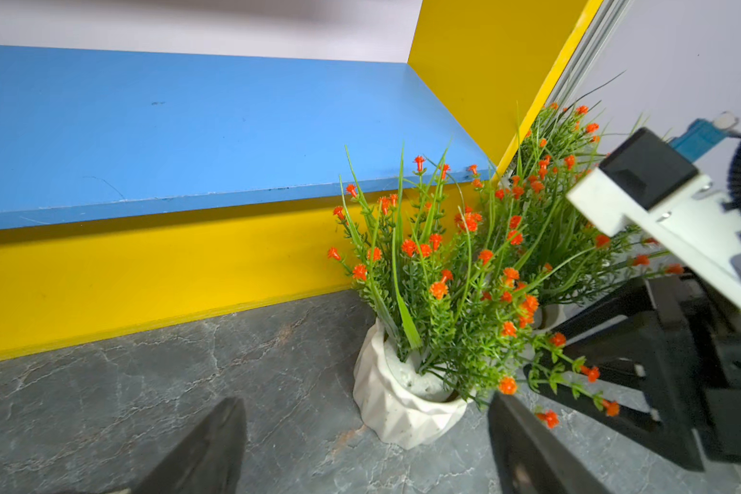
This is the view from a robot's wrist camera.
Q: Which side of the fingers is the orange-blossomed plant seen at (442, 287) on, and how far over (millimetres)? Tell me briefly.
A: Roughly 42 millimeters to the right.
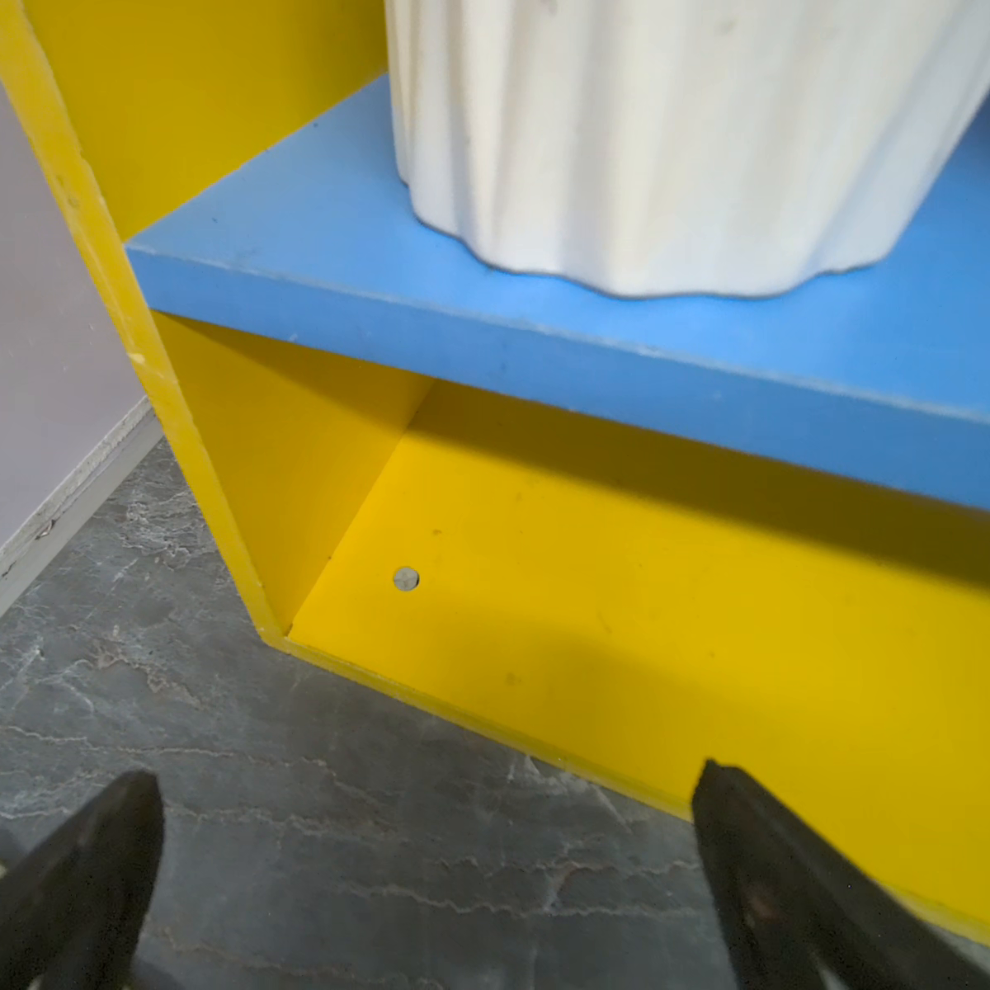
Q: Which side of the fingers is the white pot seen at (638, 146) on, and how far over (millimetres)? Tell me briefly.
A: Roughly 28 millimeters to the right.
